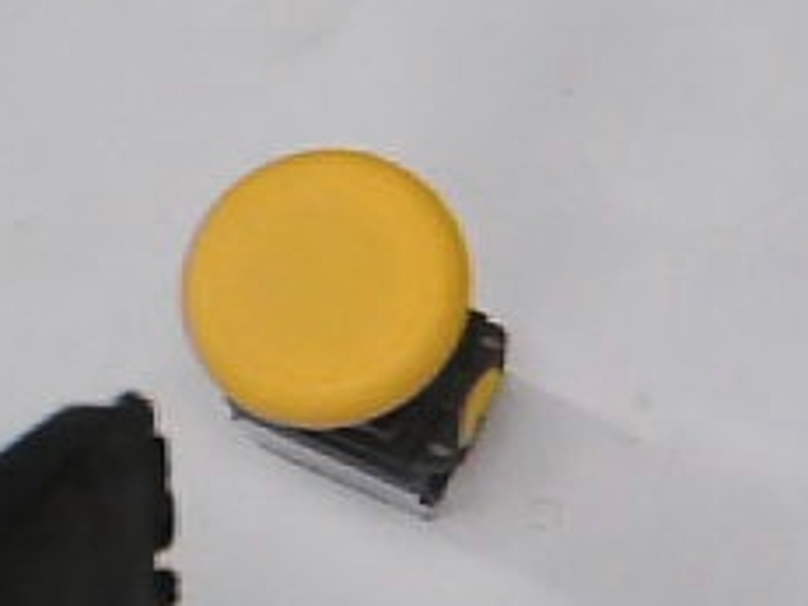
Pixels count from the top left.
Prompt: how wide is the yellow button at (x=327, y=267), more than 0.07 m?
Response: no

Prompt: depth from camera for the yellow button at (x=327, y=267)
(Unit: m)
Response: 0.228

